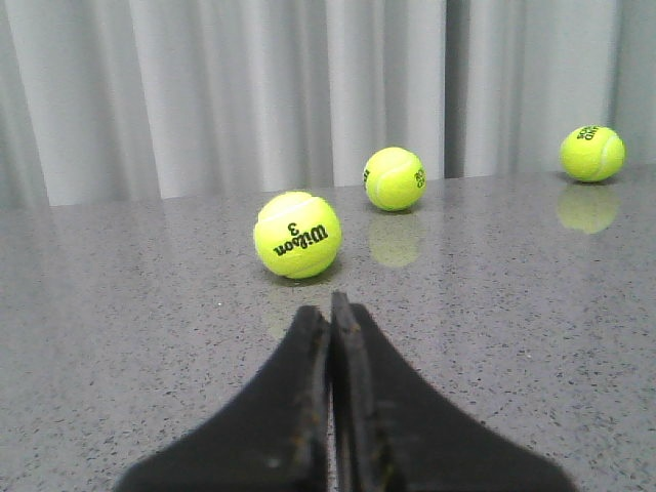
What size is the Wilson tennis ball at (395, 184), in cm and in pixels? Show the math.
Physical size ≈ 6.9 cm
Edges: (388, 147), (401, 210)
Size in the image = √((401 - 388)² + (210 - 147)²) = 64 px
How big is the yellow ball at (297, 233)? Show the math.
Physical size ≈ 6.6 cm
Edges: (284, 276), (310, 194)
Size in the image = √((310 - 284)² + (276 - 194)²) = 86 px
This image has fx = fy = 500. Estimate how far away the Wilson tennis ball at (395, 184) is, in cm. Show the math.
Depth = focal length × physical size / size in the image = 500 × 6.9 / 64 = 53.9 cm
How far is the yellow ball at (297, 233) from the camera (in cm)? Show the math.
Depth = focal length × physical size / size in the image = 500 × 6.6 / 86 = 38.4 cm
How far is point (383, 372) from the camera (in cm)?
8.6
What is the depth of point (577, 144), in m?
0.584
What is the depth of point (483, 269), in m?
0.394
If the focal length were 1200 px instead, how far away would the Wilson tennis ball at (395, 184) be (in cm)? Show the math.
Depth = focal length × physical size / size in the image = 1200 × 6.9 / 64 = 129.4 cm
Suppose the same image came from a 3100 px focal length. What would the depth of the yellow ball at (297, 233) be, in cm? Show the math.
Depth = focal length × physical size / size in the image = 3100 × 6.6 / 86 = 237.9 cm
